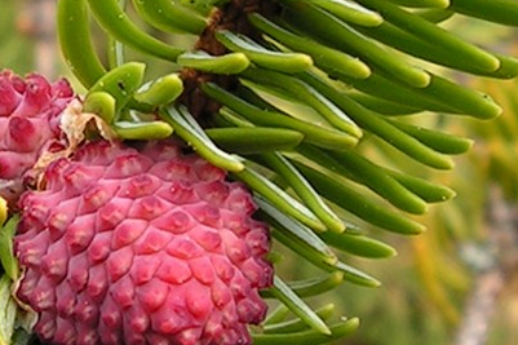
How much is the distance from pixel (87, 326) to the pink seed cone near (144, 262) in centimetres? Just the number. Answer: 0.6
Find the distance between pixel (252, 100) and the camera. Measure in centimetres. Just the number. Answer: 14.5
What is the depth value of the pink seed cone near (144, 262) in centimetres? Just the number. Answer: 13.1
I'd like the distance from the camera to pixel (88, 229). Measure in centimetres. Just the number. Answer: 13.3
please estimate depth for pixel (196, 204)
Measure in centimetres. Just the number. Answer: 13.6
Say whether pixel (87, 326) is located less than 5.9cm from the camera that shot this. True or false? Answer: false
